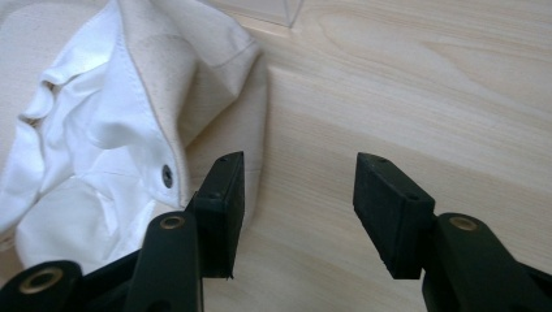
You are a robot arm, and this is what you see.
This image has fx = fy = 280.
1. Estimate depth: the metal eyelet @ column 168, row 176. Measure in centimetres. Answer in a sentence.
The metal eyelet @ column 168, row 176 sits 9.7 centimetres from the camera.
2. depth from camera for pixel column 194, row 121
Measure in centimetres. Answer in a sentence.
In camera coordinates, pixel column 194, row 121 has a depth of 13.0 centimetres.
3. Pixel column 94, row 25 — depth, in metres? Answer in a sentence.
From the lens, pixel column 94, row 25 is about 0.178 metres away.
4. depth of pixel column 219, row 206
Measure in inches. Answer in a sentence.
The estimated depth of pixel column 219, row 206 from the camera is 2.8 inches.
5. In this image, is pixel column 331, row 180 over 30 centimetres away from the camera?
No
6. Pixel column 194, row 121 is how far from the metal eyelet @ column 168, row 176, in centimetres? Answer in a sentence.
The distance separating the metal eyelet @ column 168, row 176 and pixel column 194, row 121 is roughly 4.0 centimetres.
